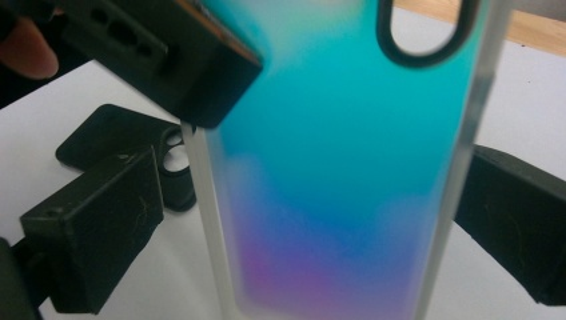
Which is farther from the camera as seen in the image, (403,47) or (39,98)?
(39,98)

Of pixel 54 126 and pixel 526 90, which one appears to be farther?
pixel 54 126

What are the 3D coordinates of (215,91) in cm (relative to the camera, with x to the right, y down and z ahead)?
(-1.6, -1.6, 7.0)

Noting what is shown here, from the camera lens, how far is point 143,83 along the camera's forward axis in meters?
0.07

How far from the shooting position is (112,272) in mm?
66

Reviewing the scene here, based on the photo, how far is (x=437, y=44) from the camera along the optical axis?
316 mm

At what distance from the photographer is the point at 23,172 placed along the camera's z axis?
0.926 feet

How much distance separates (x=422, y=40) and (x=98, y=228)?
36.0 cm

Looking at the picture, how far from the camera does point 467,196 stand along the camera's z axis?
78 mm

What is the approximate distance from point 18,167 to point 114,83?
132 mm

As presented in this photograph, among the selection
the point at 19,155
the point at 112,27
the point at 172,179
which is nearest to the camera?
the point at 112,27

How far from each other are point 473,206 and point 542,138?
0.737ft

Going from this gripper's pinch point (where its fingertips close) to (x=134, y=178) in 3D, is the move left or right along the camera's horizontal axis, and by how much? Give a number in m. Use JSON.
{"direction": "left", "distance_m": 0.046}

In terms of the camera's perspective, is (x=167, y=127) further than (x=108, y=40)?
Yes

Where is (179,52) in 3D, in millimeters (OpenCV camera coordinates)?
(-23, -24, 64)

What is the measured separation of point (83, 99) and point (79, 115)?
0.087 feet

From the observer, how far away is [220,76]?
68 millimetres

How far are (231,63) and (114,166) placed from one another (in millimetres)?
39

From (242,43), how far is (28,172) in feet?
1.06

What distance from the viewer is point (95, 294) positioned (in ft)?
0.20

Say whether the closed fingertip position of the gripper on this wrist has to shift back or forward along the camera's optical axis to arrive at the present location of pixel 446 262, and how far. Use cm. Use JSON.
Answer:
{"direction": "forward", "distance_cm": 7.7}

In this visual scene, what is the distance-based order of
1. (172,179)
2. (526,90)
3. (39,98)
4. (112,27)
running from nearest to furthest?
(112,27), (172,179), (526,90), (39,98)

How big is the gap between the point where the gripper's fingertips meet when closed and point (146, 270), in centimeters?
16.6

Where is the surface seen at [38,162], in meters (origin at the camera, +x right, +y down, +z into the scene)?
(-0.244, 0.002, 0.287)

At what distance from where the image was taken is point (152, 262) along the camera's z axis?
0.21 meters

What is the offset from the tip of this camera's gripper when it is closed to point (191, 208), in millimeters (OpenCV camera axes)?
(-83, 34, 125)

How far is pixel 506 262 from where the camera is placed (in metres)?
0.07
